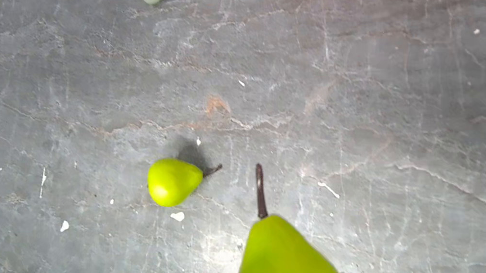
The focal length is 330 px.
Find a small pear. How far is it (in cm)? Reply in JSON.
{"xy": [174, 177], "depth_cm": 21.8}
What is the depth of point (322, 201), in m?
0.208
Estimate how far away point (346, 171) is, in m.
0.205
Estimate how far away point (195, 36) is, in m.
0.249
